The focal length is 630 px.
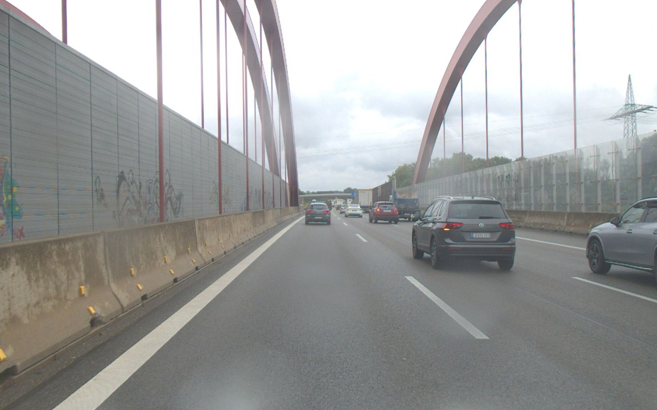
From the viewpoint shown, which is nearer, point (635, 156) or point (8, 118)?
point (8, 118)

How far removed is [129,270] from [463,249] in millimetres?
6778

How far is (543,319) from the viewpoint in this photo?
8.37m

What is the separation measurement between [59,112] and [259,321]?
25.6 feet

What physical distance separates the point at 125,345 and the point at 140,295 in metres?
2.27

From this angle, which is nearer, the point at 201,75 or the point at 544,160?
the point at 201,75

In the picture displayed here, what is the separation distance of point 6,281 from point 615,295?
30.0 ft

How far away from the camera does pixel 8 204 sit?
36.3ft

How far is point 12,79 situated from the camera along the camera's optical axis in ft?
36.9

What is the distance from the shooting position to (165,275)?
10.4 meters

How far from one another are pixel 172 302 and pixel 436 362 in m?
4.70

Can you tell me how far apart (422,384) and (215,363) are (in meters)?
1.98

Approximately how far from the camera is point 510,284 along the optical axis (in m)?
12.3

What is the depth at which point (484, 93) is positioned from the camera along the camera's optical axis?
56853 mm

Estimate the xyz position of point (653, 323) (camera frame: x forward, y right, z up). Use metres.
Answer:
(8.12, 4.15, -1.45)

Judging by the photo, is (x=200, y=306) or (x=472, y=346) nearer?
(x=472, y=346)

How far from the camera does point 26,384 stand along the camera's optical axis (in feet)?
16.9

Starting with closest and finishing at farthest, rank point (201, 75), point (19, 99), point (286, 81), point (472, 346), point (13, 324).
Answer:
point (13, 324), point (472, 346), point (19, 99), point (201, 75), point (286, 81)

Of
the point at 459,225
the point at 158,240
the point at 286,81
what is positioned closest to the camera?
the point at 158,240

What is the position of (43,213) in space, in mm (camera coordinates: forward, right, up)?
(12398, -5569, -155)

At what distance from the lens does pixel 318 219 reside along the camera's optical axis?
40.8 m

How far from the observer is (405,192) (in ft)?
185

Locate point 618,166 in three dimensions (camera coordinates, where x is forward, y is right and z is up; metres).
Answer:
(29.17, 13.34, 1.69)
